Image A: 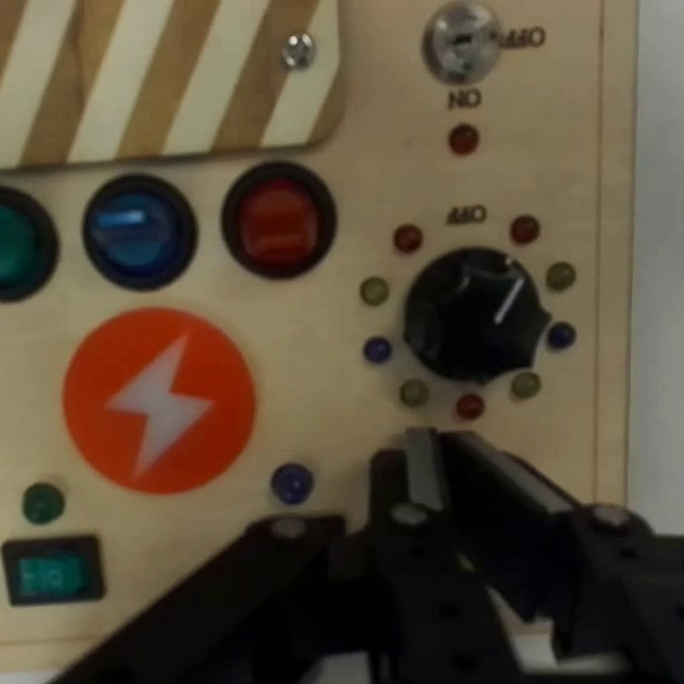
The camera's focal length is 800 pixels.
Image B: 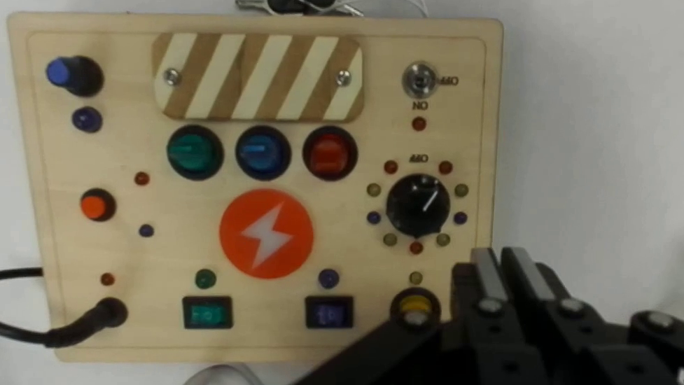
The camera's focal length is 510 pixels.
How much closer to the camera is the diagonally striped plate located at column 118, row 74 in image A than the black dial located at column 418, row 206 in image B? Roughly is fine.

6 centimetres

